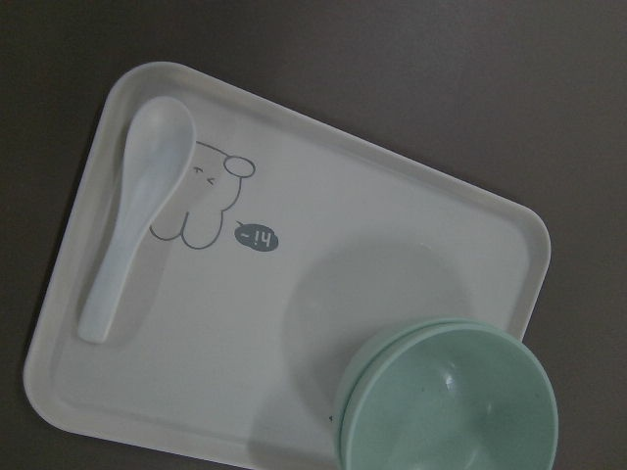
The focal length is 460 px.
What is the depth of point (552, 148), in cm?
33.3
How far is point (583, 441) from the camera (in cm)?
37.0
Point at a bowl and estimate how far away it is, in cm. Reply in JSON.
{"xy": [456, 396], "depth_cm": 30.6}
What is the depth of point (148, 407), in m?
0.29
